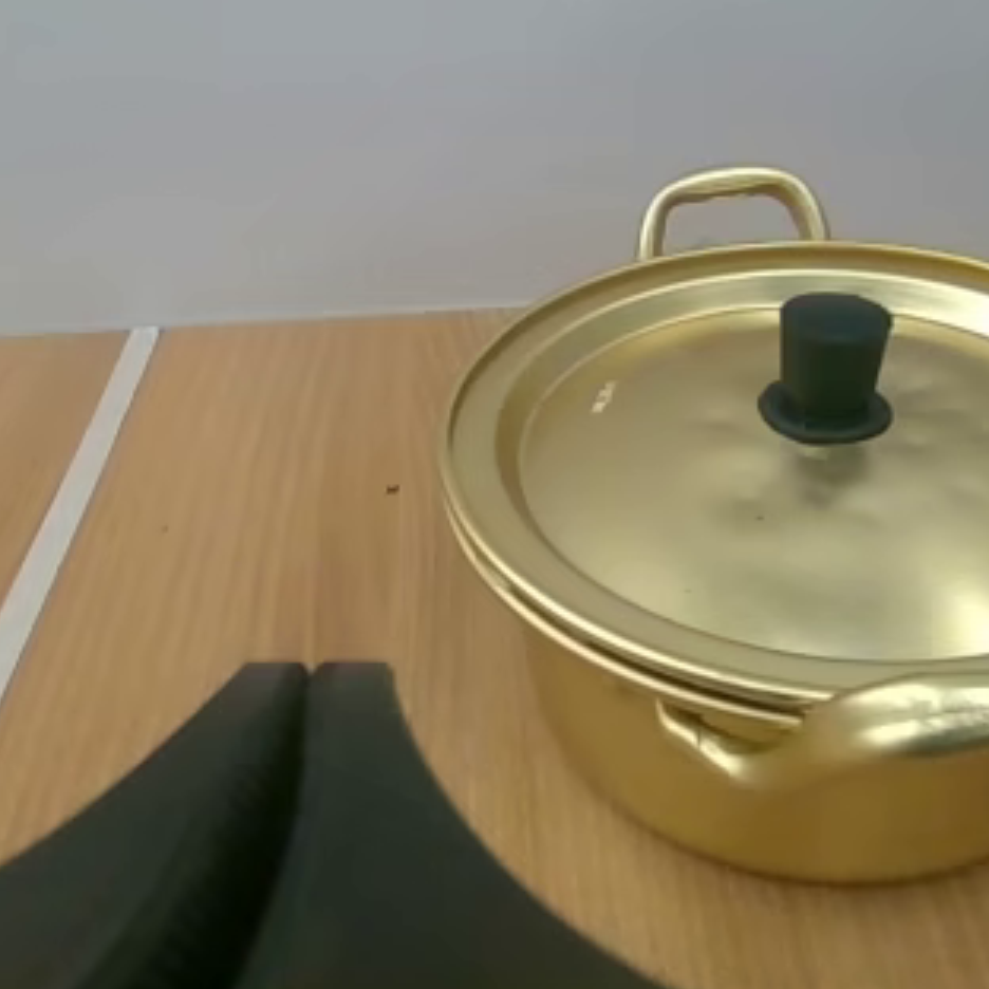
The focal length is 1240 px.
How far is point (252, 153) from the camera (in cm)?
45.0
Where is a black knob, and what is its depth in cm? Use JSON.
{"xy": [822, 400], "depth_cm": 25.6}
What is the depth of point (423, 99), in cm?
43.7
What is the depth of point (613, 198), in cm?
45.6
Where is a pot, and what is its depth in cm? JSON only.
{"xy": [857, 534], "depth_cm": 23.4}
